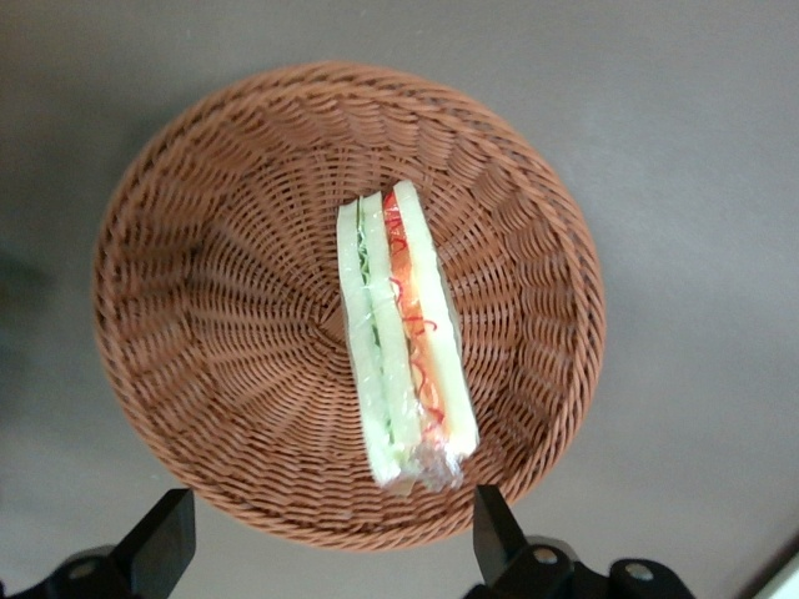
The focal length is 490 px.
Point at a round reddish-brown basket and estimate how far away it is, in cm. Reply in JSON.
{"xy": [220, 333], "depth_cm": 32.0}
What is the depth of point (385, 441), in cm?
21.2
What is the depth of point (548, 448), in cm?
28.6
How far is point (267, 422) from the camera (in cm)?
34.1
